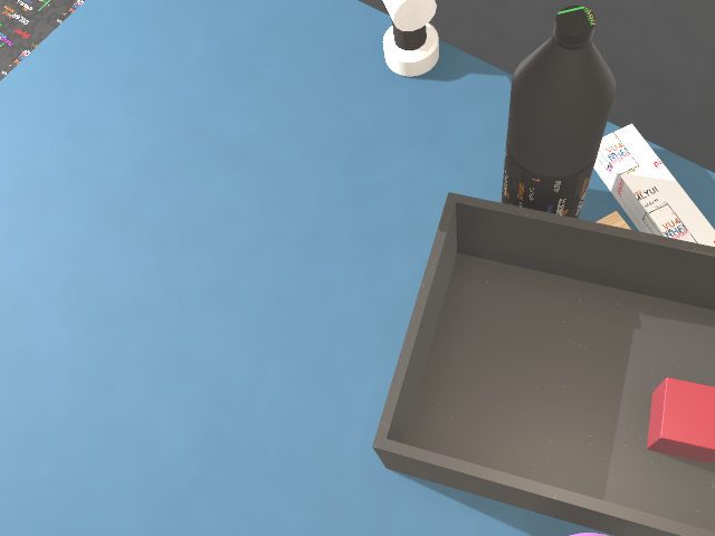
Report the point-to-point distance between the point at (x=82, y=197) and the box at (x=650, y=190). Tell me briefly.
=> Approximately 679 mm.
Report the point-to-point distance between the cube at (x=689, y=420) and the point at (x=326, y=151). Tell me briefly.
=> Approximately 510 mm.
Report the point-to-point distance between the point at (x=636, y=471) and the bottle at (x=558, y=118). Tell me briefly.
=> Approximately 354 mm.
